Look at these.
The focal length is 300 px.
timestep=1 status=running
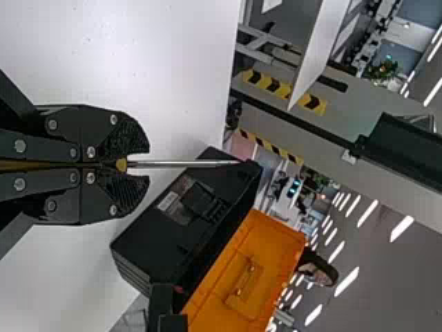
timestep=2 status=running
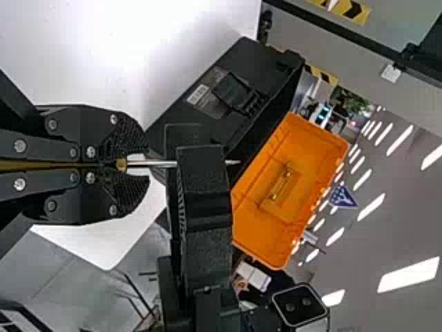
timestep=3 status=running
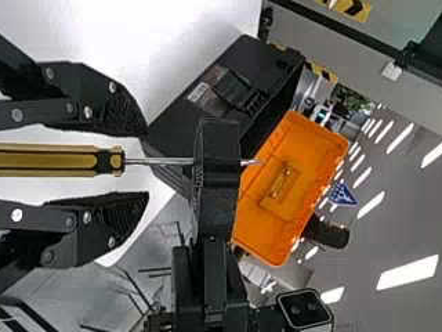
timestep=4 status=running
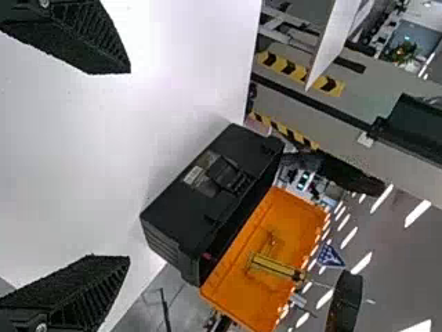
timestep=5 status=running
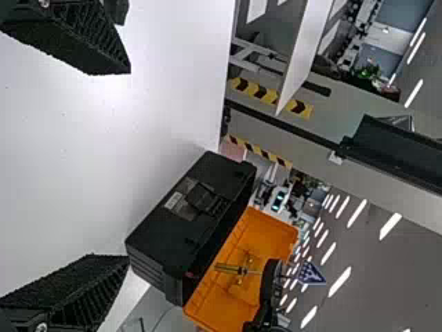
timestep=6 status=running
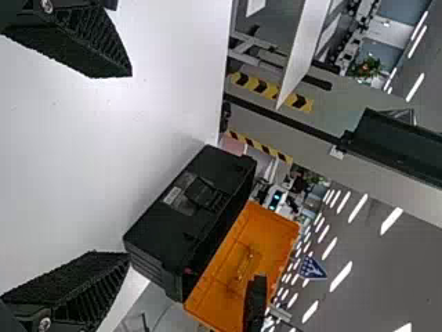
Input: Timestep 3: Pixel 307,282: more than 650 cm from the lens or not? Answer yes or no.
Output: Yes.
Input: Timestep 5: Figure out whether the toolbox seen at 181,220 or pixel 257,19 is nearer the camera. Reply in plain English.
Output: Comparing pixel 257,19 and the toolbox seen at 181,220, the smaller distance from the camera belongs to the toolbox seen at 181,220.
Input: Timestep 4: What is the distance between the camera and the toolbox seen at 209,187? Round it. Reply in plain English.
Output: Looking through the camera, the toolbox seen at 209,187 is about 62 cm away.
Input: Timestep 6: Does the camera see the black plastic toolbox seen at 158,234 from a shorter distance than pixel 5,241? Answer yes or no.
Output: No.
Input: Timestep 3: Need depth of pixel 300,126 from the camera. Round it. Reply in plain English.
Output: Along the camera's viewing axis, pixel 300,126 is 77 cm out.
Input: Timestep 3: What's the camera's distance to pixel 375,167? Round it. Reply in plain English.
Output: Relative to the camera, pixel 375,167 sits at a depth of 729 cm.
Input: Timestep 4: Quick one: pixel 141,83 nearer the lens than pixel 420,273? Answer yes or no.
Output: Yes.
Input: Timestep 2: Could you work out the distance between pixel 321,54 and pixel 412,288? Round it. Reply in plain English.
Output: Measured point to point, pixel 321,54 and pixel 412,288 are 292 cm apart.
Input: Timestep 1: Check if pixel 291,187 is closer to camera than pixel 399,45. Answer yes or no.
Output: Yes.
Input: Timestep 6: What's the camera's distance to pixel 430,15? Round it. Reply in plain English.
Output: Pixel 430,15 is at a depth of 941 cm.
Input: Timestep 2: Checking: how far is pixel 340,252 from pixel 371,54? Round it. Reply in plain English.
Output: A straight line from pixel 340,252 to pixel 371,54 would be 538 cm long.
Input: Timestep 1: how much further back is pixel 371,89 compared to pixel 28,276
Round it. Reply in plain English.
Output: The range offset of pixel 371,89 beyond pixel 28,276 is 221 cm.
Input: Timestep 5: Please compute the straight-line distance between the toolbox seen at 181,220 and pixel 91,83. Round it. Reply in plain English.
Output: Measured in 3D, the distance from the toolbox seen at 181,220 to pixel 91,83 is 36 cm.
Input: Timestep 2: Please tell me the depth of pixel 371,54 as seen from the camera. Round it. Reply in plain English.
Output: Relative to the camera, pixel 371,54 sits at a depth of 229 cm.
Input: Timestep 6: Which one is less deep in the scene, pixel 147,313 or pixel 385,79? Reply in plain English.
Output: Looking at pixel 147,313 and pixel 385,79, the camera sits closer to pixel 147,313.
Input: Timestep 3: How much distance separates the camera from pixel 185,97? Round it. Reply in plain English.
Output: Looking through the camera, pixel 185,97 is about 55 cm away.
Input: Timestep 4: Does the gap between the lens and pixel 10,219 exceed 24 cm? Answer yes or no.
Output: Yes.
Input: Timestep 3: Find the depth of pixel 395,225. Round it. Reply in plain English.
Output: Pixel 395,225 appears at a camera distance of 462 cm.
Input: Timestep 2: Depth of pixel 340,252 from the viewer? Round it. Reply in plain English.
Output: Seen from the camera, pixel 340,252 lies at a depth of 659 cm.
